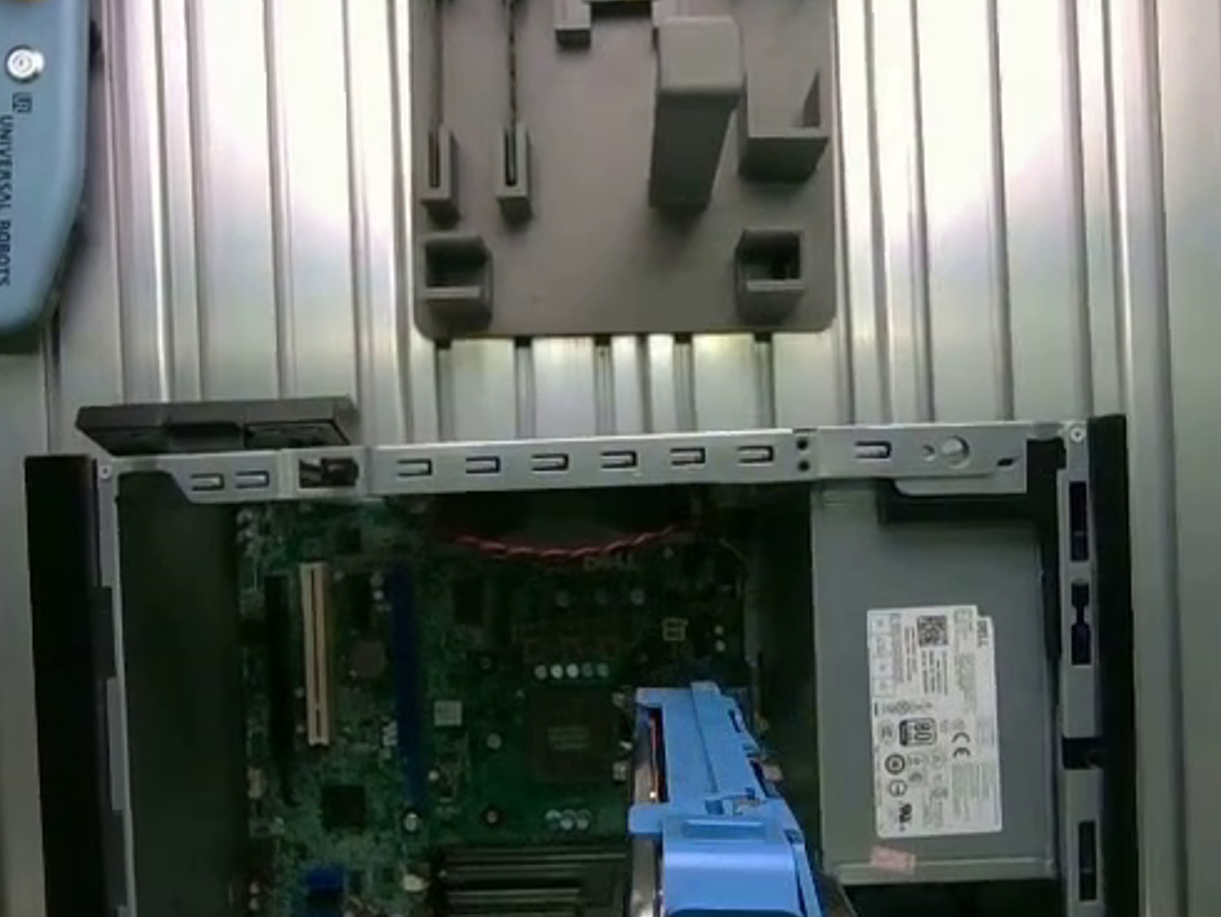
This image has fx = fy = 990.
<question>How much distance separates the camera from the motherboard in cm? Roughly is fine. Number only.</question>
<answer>47</answer>
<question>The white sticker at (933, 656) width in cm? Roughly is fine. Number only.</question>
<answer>4</answer>
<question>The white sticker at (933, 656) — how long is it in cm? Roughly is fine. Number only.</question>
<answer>8</answer>
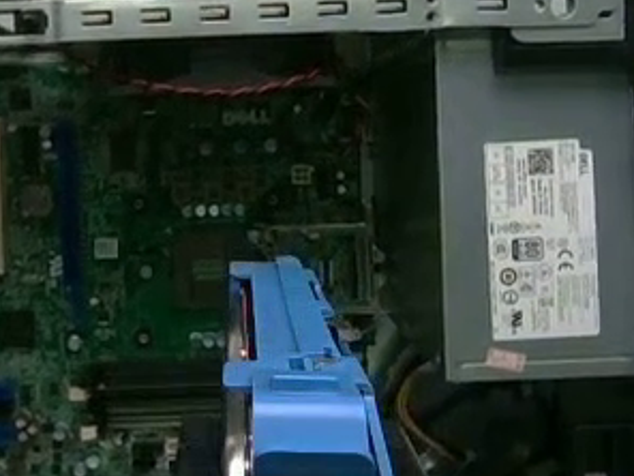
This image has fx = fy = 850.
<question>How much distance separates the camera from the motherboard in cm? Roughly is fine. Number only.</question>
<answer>47</answer>
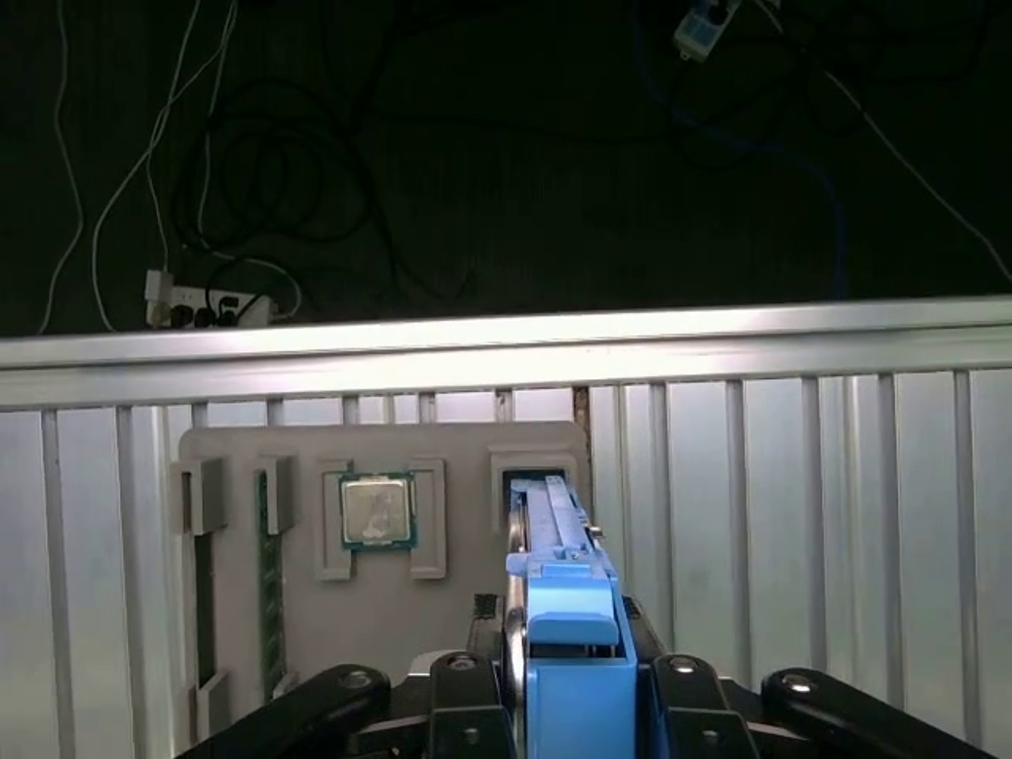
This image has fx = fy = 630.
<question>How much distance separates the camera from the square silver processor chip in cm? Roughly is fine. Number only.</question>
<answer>31</answer>
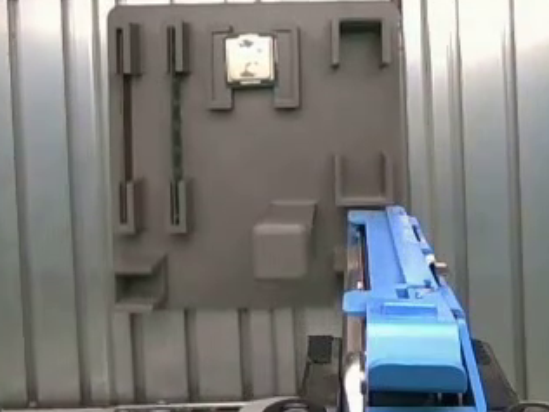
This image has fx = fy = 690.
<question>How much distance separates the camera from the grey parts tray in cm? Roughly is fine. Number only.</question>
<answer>49</answer>
